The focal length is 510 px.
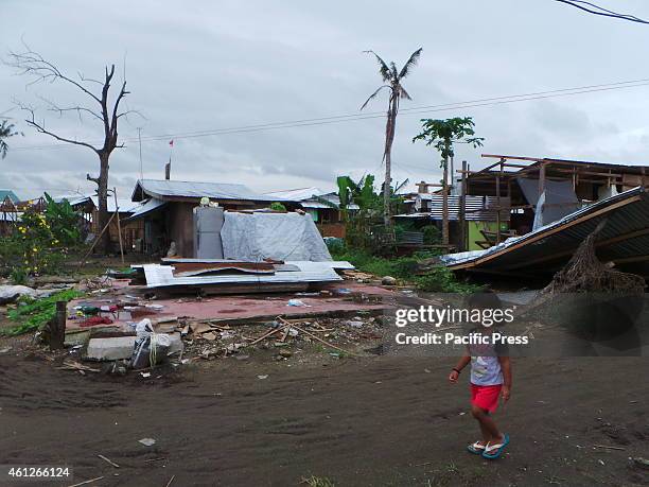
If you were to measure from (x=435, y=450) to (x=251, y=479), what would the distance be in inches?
50.4

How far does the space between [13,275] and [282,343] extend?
9.08 m

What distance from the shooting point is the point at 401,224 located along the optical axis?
22.0m

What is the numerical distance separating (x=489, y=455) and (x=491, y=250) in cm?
793

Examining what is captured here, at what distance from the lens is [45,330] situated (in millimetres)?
6234

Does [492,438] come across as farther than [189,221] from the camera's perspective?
No

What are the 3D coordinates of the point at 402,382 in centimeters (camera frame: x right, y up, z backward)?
(79, -141, -511)

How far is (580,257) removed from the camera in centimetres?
802

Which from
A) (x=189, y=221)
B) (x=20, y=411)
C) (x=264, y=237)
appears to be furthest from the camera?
(x=189, y=221)

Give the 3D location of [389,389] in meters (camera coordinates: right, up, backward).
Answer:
(0.63, -1.41, -4.86)

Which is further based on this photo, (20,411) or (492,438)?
(20,411)

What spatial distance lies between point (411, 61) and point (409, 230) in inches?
263

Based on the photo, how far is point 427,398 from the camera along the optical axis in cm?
462

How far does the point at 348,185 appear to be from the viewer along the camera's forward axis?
19359 millimetres

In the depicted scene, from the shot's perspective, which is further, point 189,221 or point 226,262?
point 189,221

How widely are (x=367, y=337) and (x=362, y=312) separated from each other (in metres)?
0.97

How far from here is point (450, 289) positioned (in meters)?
10.8

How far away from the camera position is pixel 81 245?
20656mm

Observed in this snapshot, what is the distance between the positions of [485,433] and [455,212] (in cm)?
1627

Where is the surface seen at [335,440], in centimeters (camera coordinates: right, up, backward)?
(8, -142, -364)

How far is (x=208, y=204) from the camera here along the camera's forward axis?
13867mm

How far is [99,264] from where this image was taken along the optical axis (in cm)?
1748

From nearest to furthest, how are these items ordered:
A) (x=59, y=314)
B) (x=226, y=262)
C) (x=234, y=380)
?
(x=234, y=380), (x=59, y=314), (x=226, y=262)
